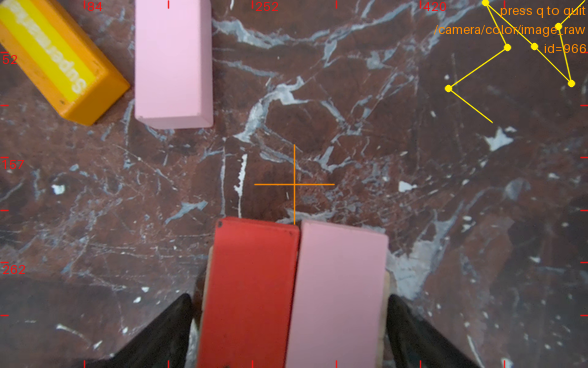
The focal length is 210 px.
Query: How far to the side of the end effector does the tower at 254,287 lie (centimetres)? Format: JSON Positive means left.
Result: {"left_cm": 1}
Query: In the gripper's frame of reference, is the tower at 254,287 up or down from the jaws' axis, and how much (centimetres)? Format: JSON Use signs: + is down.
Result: {"down_cm": -3}
